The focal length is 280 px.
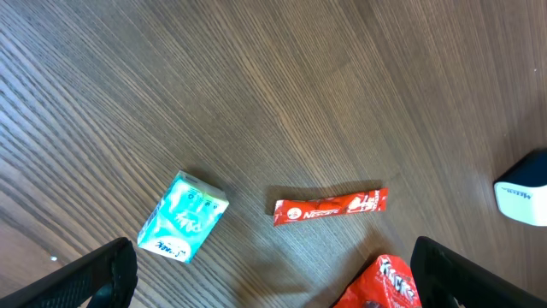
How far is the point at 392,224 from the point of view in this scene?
384 millimetres

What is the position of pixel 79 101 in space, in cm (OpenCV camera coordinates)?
(-15.2, -4.2, 21.4)

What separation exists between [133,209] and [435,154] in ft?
1.208

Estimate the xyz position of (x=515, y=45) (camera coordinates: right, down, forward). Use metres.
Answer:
(0.316, -0.142, 0.359)

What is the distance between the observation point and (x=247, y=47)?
245 mm

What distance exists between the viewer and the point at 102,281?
0.079 m

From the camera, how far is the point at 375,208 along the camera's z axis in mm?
350

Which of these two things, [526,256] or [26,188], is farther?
[526,256]

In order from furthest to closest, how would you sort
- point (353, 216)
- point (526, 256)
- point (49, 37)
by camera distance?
point (526, 256), point (353, 216), point (49, 37)

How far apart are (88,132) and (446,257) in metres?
0.251

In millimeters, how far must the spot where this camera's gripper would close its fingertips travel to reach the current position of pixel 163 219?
174

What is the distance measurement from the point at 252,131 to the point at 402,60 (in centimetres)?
18.5

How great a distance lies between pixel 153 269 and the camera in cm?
28.1

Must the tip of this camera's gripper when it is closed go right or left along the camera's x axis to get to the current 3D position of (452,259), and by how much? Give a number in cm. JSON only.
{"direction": "right", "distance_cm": 5.0}

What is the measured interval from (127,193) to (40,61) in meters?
0.120

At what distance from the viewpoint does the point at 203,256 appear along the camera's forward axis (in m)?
0.296

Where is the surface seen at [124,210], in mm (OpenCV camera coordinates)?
(-137, 50, 252)

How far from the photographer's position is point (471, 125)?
37.6 cm

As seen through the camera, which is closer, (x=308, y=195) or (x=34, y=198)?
(x=34, y=198)

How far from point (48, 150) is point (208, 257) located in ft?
0.581

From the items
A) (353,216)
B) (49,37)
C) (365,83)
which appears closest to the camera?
(49,37)

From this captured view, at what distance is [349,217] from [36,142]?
32.4cm

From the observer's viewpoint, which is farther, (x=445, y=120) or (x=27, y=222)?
(x=445, y=120)

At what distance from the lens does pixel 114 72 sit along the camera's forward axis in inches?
8.52

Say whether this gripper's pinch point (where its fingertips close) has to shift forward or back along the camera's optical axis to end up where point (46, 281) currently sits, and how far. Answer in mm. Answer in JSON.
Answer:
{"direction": "back", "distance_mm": 30}

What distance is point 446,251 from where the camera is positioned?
79 mm

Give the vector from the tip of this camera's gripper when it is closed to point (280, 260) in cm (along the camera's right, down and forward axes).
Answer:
(0.9, 9.4, 23.9)
